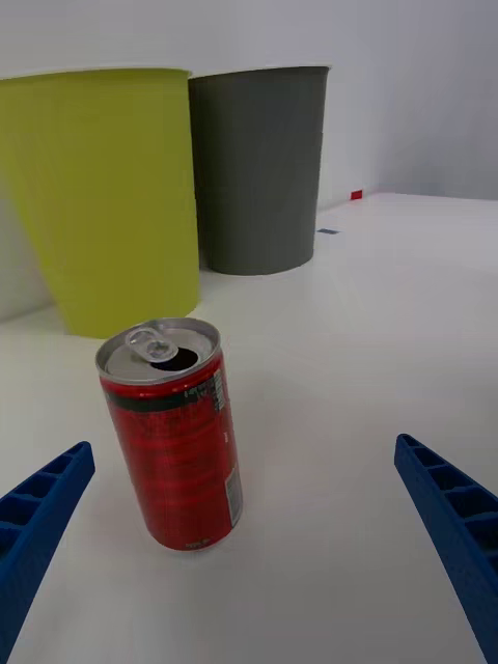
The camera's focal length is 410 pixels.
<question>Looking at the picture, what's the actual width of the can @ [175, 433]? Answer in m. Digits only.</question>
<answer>0.049</answer>
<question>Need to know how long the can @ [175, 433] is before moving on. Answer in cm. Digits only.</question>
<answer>11.0</answer>
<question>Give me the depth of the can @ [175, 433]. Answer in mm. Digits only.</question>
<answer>161</answer>
